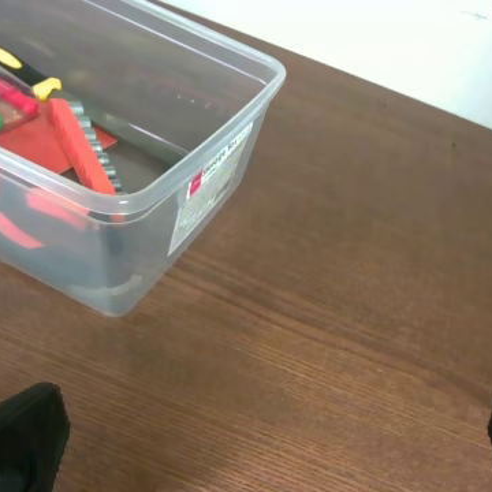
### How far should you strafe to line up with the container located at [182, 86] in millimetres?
It's 74 mm left.

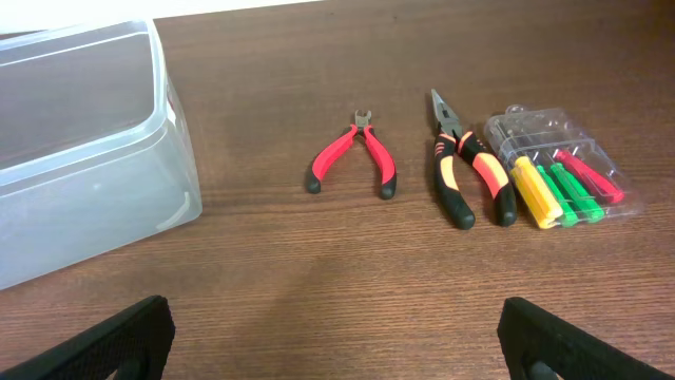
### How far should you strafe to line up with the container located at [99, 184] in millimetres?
It's 139 mm left.

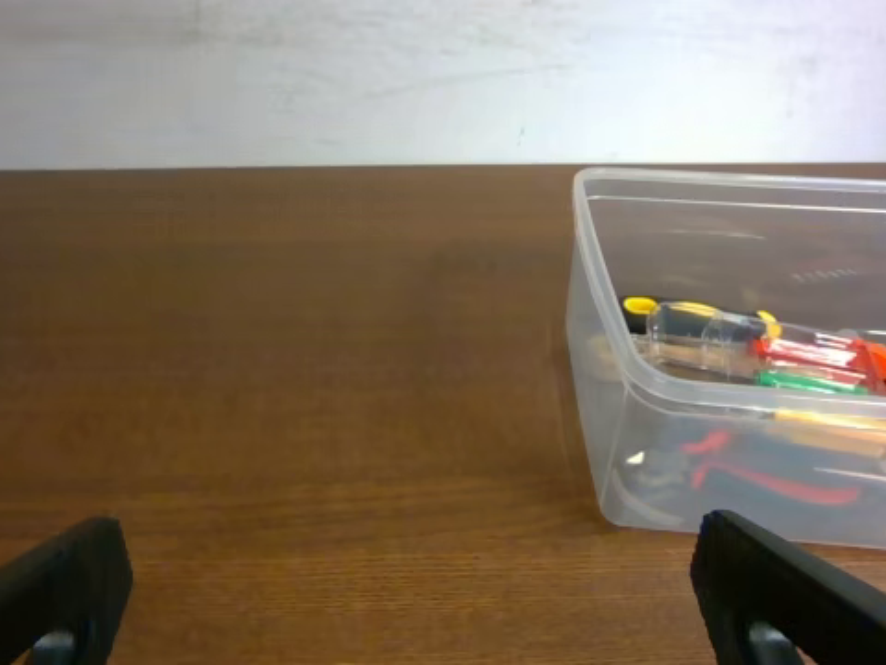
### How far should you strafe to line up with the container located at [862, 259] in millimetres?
It's 271 mm right.

